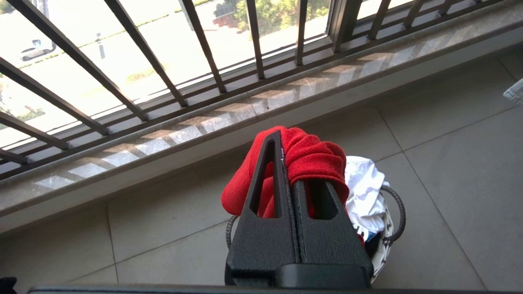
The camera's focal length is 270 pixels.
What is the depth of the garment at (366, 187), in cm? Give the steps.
Actual size ~ 20.9 cm
Edge pixels: (366, 158), (366, 241)
Apparent size = 241 - 158 = 83 px
Depth = focal length * actual size / apparent size = 270 * 20.9 / 83 = 68.0 cm
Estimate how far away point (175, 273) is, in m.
1.011
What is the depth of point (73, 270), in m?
1.033
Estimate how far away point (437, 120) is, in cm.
110.7
